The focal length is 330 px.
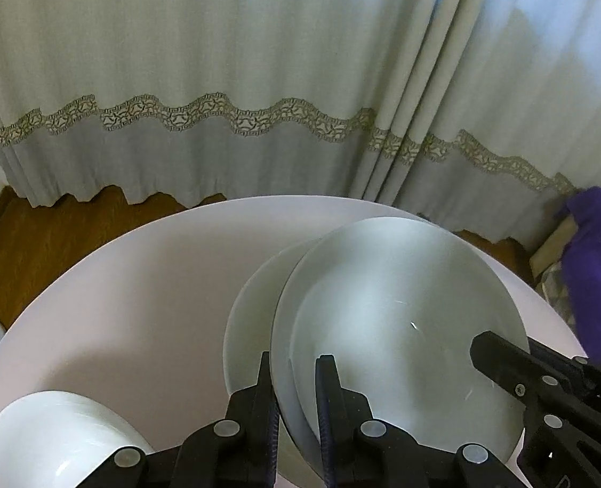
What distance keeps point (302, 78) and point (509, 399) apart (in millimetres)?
759

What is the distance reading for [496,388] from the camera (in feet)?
0.39

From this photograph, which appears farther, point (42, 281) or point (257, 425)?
point (42, 281)

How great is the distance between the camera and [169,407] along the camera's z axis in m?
0.18

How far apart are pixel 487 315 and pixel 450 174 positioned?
0.93 metres

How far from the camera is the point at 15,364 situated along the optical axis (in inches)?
6.52

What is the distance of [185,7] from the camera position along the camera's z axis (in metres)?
0.55

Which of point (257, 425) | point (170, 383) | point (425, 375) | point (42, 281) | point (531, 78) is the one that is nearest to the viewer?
point (257, 425)

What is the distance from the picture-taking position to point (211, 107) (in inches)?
30.67

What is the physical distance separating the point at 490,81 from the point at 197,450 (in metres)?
0.91

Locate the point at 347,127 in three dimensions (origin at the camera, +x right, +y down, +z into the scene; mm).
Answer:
(121, -303, 814)

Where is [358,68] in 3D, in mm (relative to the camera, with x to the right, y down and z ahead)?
(130, -401, 669)

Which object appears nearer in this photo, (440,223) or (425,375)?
(425,375)

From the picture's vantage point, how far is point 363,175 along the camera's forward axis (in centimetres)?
89.7

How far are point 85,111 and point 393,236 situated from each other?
38.31 inches

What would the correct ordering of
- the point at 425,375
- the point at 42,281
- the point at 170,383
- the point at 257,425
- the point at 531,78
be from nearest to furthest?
the point at 257,425 < the point at 425,375 < the point at 170,383 < the point at 531,78 < the point at 42,281

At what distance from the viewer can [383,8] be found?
0.55 metres

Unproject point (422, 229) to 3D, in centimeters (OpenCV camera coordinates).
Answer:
(5.6, -0.7, 14.4)

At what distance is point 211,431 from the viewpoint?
67 millimetres

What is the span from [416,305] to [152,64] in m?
0.81

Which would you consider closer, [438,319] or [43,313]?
[438,319]

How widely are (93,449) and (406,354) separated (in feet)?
0.64

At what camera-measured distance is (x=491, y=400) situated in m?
0.12
